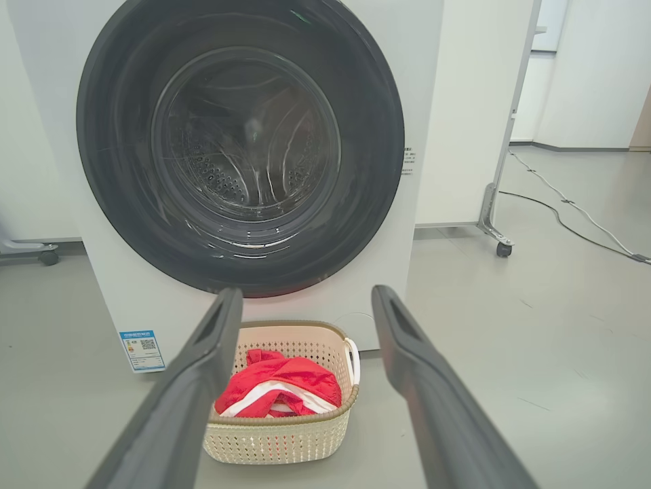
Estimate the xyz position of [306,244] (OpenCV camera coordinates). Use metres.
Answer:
(-0.031, 0.001, 0.547)

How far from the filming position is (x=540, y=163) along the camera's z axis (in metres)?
2.50

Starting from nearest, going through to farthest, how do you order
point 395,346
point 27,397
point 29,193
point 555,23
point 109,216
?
1. point 395,346
2. point 109,216
3. point 27,397
4. point 29,193
5. point 555,23

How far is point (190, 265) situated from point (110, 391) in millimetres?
341

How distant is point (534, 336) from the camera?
81.0cm

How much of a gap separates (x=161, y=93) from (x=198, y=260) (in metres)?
0.25

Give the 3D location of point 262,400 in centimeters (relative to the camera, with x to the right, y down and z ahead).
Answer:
(-9.5, 23.7, 50.8)

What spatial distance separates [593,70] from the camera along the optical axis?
102.71 inches

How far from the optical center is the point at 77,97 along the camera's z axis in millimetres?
406

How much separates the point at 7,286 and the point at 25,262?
6.79 inches

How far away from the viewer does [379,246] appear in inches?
23.52

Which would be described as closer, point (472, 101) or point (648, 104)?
point (472, 101)

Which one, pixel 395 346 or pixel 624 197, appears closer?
pixel 395 346

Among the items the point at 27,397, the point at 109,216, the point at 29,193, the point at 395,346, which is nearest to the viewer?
the point at 395,346

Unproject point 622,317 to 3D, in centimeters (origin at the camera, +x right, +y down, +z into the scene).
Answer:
(75.2, 18.5, 88.1)

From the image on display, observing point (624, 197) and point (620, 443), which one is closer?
point (620, 443)

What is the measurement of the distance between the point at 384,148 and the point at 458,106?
71.8 centimetres

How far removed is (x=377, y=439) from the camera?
0.57 meters

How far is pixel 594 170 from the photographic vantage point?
7.677ft

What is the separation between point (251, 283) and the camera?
1.807 ft

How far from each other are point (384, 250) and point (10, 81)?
1.09m

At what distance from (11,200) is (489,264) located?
154.8 cm

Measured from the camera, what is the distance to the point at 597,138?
113.24 inches
